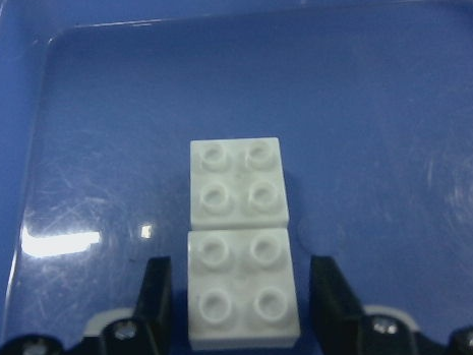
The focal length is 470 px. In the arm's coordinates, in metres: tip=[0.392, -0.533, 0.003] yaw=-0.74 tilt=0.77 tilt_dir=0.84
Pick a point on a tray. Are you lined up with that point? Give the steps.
Tray: pixel (369, 47)
Spot straight below the gripper: (240, 284)
Offset right in the image ≈ 0.066 m
Offset up in the image ≈ 0.106 m
Image right, in the arm's axes = (cos(yaw), sin(yaw)) = (cos(-0.74), sin(-0.74)) = (0.738, -0.674)
Image up, in the arm's axes = (-sin(yaw), cos(yaw)) = (0.674, 0.738)
Move = offset right * image right + offset up * image up = 0.066 * (0.738, -0.674) + 0.106 * (0.674, 0.738) = (0.120, 0.034) m
Goal = tip + move = (0.392, -0.533) + (0.120, 0.034) = (0.512, -0.499) m
Distance to move = sqrt(0.120^2 + 0.034^2) = 0.125 m
Lined up (within 0.02 m)? 0.125 >= 0.02, so no
